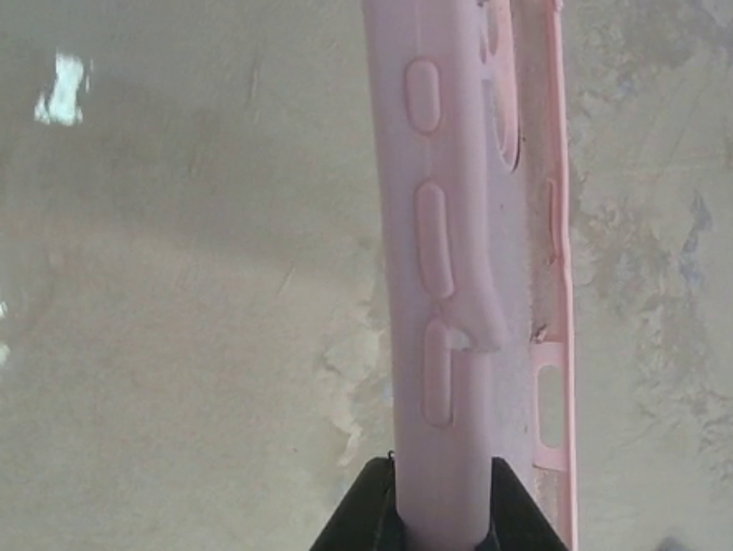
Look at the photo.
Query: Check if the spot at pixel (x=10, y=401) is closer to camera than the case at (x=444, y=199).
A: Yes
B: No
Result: B
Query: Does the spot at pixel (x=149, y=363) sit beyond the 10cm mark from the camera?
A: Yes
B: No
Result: A
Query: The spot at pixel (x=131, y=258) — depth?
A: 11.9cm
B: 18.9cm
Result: B
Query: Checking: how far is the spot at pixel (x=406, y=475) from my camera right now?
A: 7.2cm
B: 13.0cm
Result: A
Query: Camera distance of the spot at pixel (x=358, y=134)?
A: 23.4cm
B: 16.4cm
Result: A
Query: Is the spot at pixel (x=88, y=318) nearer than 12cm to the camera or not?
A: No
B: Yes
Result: A
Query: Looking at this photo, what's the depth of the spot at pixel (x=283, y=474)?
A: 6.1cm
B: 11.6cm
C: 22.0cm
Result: C
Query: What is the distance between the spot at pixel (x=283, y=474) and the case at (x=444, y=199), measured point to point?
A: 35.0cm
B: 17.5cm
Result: B
